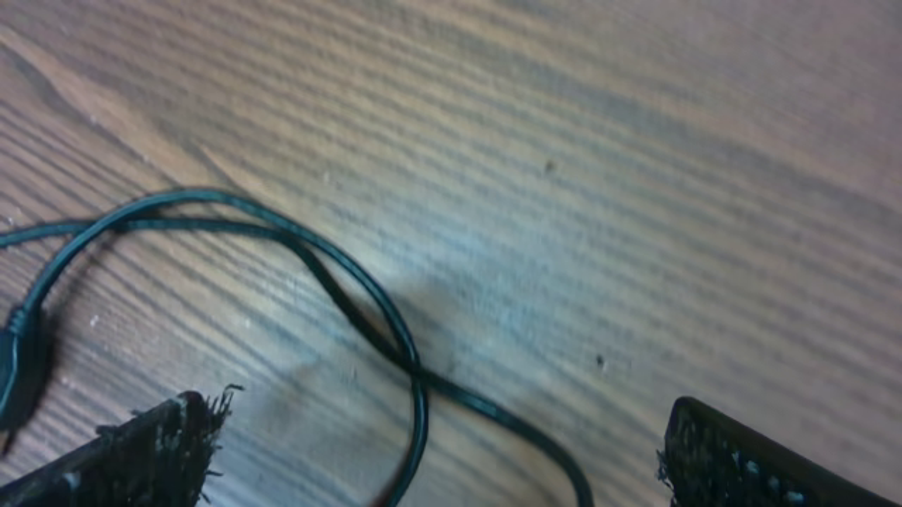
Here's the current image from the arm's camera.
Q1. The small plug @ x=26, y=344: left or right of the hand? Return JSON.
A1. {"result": "left"}

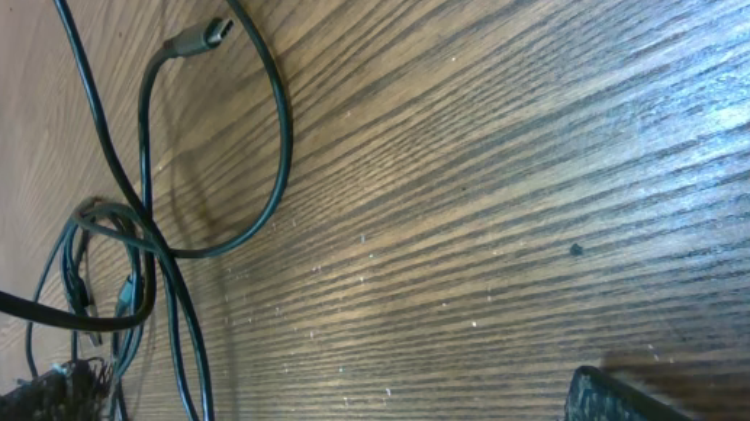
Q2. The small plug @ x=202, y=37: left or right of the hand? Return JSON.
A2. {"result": "left"}

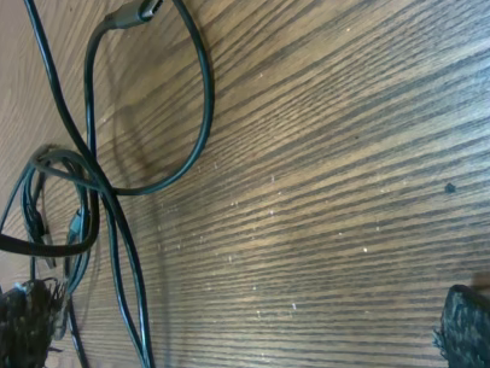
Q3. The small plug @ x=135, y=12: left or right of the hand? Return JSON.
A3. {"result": "left"}

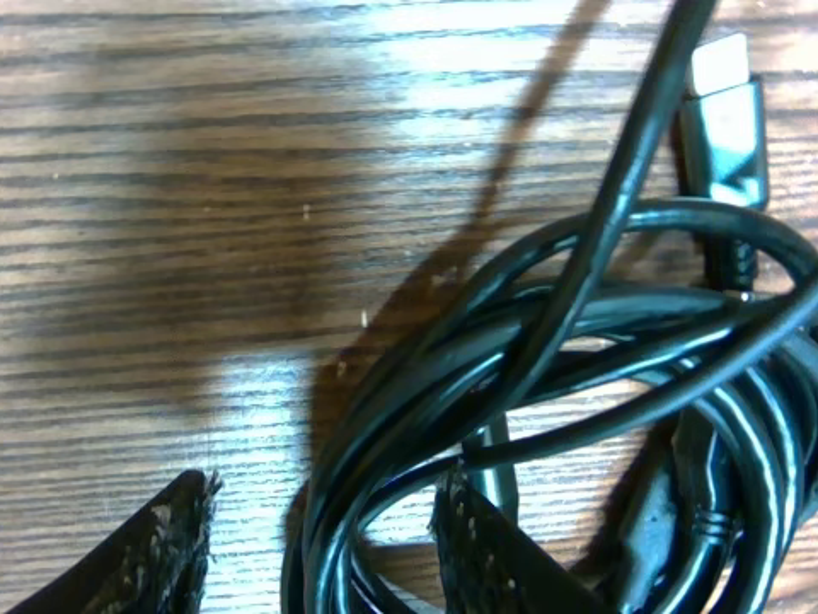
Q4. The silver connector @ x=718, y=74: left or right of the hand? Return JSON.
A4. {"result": "right"}

